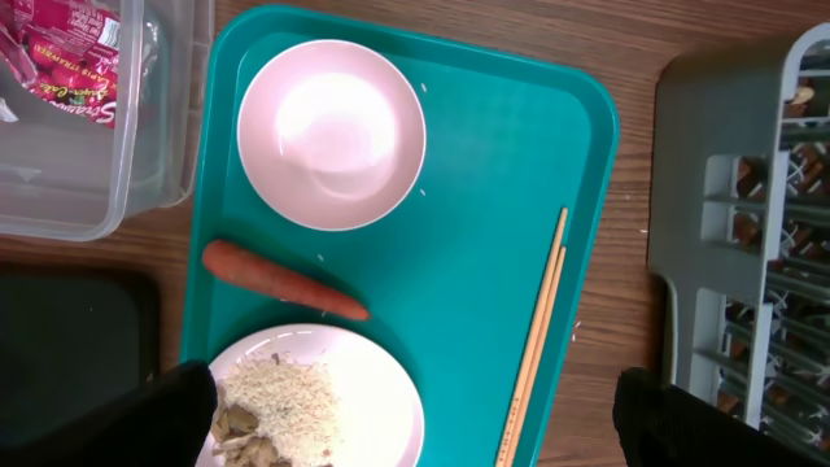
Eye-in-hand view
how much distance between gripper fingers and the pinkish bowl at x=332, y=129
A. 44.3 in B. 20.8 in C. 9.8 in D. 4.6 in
C. 9.8 in
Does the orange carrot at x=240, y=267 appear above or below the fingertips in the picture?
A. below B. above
B. above
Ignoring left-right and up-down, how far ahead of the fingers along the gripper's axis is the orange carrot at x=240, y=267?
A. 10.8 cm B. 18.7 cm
B. 18.7 cm
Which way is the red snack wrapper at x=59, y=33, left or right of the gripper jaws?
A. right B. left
B. left
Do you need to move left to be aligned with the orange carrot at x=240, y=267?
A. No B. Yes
B. Yes
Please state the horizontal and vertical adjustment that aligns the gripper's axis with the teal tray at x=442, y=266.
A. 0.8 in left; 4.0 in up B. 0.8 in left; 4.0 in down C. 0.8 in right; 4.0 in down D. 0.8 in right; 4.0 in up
C. 0.8 in right; 4.0 in down
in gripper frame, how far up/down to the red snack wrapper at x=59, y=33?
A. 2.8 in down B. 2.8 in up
B. 2.8 in up
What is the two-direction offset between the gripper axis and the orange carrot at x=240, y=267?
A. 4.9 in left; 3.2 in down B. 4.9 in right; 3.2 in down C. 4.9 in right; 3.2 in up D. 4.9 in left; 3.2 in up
A. 4.9 in left; 3.2 in down
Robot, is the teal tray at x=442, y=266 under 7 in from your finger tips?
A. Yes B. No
B. No
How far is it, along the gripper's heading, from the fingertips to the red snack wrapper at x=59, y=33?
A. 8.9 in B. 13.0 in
A. 8.9 in
